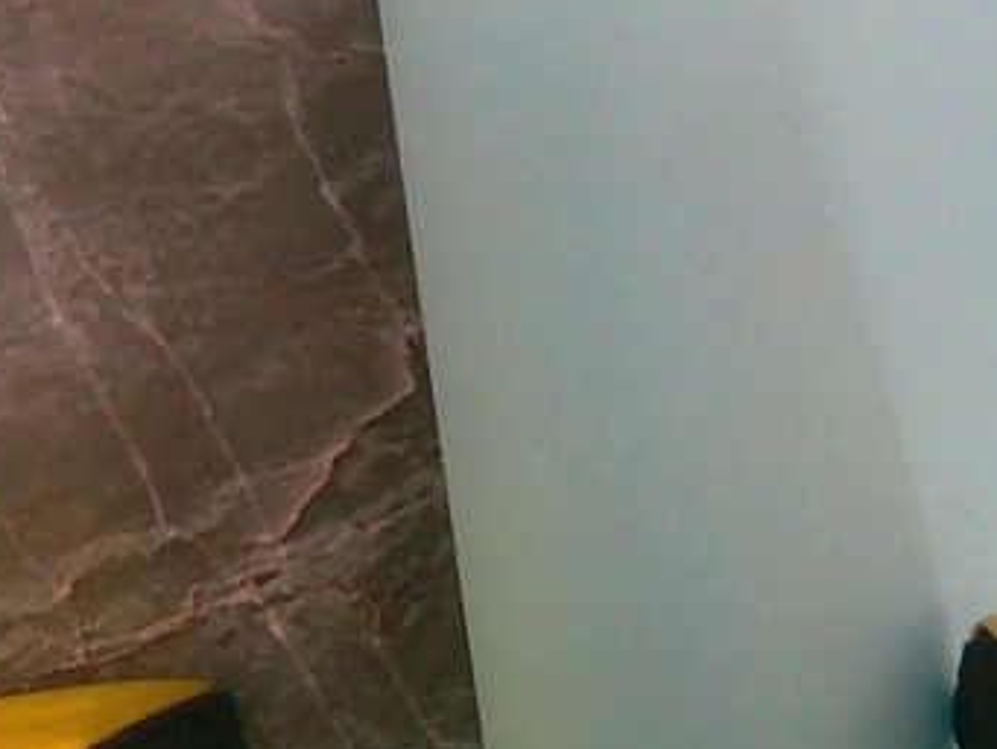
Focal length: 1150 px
Must the jaws be moved left so they line up with the paper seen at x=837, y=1? Write 1 for yes and 0 for no.
Answer: 0
Tell me whether the jaws would still fall short of the paper once pushed 1 cm along their axis. Write 1 for yes and 0 for no.
Answer: 1
In the wrist camera, up or down from the end effector centerline, how far is the paper? (Unit: cm)
Answer: up 5.0 cm
